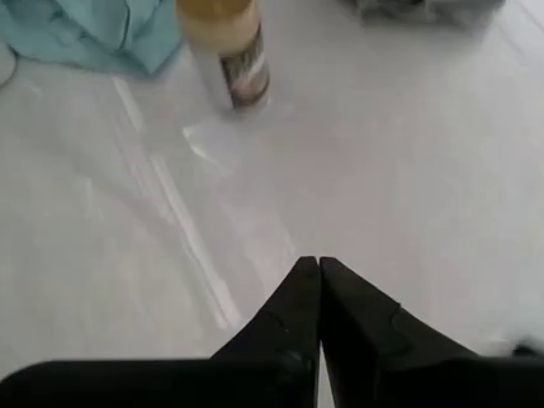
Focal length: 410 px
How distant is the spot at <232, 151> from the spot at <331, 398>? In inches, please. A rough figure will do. 8 in.
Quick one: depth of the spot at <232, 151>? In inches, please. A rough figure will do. 14 in.
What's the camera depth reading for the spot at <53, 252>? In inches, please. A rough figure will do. 14 in.
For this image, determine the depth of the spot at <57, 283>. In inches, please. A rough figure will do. 13 in.
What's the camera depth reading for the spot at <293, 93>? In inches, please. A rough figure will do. 15 in.
